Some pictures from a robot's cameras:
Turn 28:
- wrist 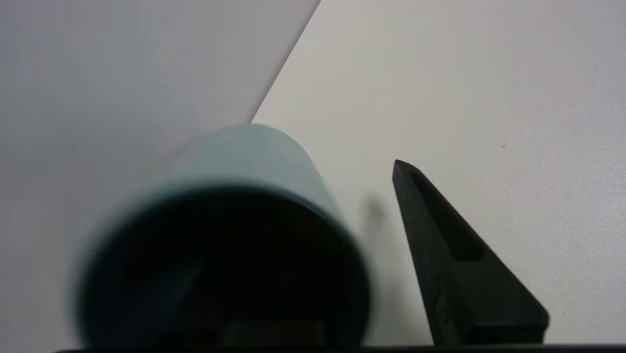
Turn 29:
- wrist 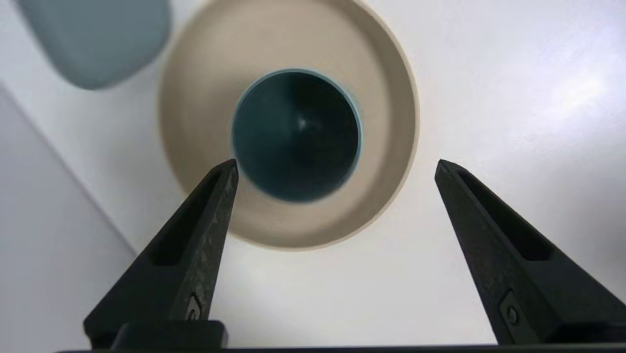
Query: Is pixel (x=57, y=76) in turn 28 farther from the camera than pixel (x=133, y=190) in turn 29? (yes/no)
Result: No
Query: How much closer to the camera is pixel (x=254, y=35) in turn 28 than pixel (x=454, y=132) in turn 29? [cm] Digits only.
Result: 3.4
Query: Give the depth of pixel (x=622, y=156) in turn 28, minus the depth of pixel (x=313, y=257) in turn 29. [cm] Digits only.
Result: -17.4
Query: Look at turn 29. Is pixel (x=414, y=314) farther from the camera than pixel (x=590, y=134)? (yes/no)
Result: Yes
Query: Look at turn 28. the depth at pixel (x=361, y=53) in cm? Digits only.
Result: 20.3
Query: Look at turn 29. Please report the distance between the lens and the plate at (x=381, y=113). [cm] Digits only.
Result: 25.1
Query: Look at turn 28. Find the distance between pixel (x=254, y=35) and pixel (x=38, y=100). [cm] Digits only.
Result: 21.4
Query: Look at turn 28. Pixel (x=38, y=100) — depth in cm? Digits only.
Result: 27.7
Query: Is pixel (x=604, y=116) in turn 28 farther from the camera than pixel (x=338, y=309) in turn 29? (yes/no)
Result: No
